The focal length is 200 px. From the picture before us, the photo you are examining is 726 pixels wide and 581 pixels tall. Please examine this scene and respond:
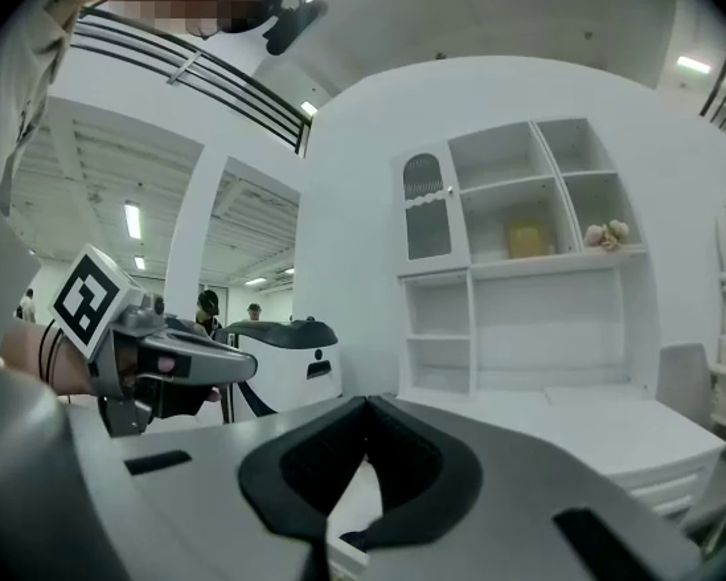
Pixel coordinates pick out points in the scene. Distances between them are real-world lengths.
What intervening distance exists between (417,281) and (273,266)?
496.0 cm

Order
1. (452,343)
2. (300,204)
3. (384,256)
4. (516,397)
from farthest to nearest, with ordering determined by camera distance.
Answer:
(300,204)
(384,256)
(452,343)
(516,397)

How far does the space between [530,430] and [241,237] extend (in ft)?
14.046

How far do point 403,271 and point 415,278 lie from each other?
5.5cm

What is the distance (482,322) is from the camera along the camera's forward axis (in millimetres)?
818

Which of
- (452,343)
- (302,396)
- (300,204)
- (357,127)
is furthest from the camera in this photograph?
(300,204)

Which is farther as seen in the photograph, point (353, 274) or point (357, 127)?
point (357, 127)

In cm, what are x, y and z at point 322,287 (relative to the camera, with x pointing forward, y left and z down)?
(150.4, 31.1, -2.1)

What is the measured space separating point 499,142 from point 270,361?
1.426m

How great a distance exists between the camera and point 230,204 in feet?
7.341

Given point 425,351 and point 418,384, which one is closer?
point 418,384

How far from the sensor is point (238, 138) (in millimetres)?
1348

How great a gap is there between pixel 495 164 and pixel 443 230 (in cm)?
58.0

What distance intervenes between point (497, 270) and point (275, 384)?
39.08 inches

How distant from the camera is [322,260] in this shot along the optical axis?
155.5 centimetres

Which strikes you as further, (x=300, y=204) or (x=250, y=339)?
(x=300, y=204)

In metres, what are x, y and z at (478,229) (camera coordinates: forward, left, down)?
(0.870, -0.548, -0.297)

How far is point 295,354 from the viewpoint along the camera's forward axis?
812mm

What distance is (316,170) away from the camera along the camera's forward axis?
6.038 ft

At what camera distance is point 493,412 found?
50.2cm

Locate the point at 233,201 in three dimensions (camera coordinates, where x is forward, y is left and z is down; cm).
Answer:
(226.0, 168.2, -117.8)

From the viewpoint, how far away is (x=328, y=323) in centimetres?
140.8

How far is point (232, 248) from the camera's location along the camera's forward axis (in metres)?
3.818
